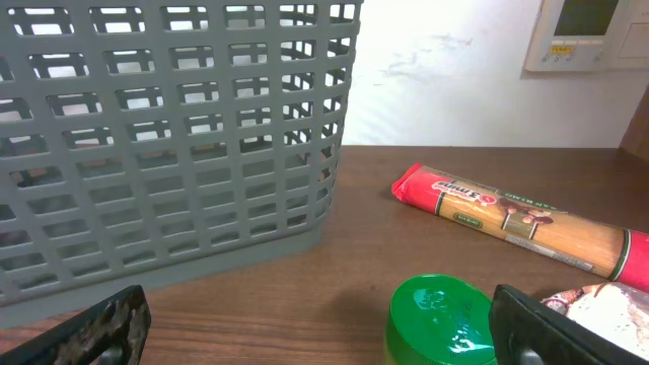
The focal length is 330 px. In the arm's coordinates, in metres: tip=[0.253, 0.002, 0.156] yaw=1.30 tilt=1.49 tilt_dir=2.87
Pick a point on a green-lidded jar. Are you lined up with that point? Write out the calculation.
Green-lidded jar: pixel (438, 334)
Going straight down, the gripper lands: below the image
Error right in the image ≈ 0.066 m
Error up in the image ≈ 0.051 m
Image right, in the arm's axes = (cos(yaw), sin(yaw)) = (cos(1.30), sin(1.30)) = (0.267, 0.964)
Image up, in the arm's axes = (-sin(yaw), cos(yaw)) = (-0.964, 0.267)
Move = error right × image right + error up × image up = 0.066 × (0.267, 0.964) + 0.051 × (-0.964, 0.267) = (-0.032, 0.077) m
Goal = tip + move = (0.253, 0.002) + (-0.032, 0.077) = (0.221, 0.079) m
Length of the move = √((-0.032)² + 0.077²) = 0.083 m
Lined up (within 0.02 m)? 0.083 ≥ 0.02, so no
